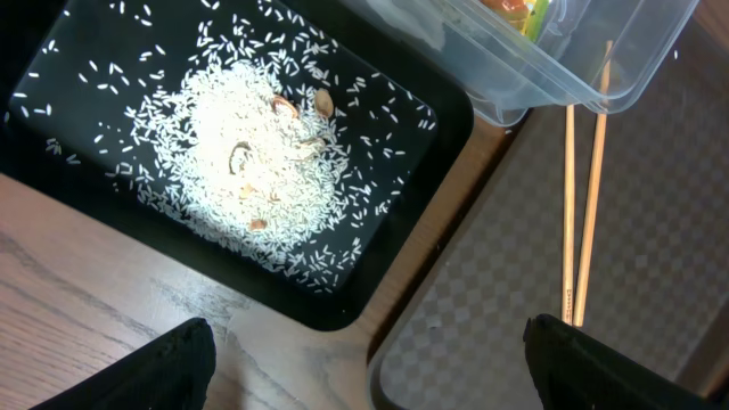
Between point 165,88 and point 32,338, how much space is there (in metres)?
0.193

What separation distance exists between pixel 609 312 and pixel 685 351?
100 millimetres

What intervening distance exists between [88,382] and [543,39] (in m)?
0.331

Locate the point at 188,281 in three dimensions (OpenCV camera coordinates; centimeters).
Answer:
(-12.8, 5.5, 26.3)

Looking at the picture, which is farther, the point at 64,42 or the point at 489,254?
the point at 489,254

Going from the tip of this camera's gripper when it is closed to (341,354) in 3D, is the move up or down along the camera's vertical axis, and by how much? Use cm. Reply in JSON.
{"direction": "down", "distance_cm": 8.4}

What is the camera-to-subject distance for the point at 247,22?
0.248 meters

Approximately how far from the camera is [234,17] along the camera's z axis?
24.6 cm

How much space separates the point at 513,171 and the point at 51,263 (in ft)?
1.113

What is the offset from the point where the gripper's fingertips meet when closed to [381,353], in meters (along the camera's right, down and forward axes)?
(0.012, 0.083, 0.196)

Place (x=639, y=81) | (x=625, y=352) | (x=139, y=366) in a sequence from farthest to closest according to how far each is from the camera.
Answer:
(x=625, y=352) > (x=639, y=81) > (x=139, y=366)

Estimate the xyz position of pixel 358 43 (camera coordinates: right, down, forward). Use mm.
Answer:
(-6, -112, 255)

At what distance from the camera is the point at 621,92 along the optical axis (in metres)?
0.192

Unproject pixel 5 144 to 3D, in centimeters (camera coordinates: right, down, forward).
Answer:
(-22.5, -3.8, 22.8)

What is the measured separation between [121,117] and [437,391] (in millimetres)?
314

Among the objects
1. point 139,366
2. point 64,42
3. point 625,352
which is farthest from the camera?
point 625,352

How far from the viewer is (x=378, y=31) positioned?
0.237m

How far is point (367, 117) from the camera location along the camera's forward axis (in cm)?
27.0

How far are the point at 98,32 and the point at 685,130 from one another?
0.464 m

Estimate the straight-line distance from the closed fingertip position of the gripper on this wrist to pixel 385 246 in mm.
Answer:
176

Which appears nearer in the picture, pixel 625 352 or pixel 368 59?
pixel 368 59

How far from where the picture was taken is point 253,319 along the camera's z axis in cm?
27.6

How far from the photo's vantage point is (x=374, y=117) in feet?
0.889

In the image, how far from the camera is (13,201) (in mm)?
237

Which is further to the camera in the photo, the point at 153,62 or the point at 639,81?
the point at 153,62

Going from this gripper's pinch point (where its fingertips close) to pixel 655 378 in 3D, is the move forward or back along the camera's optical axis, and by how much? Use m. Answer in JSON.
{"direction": "back", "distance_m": 0.033}

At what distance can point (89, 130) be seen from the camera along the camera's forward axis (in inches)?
9.39
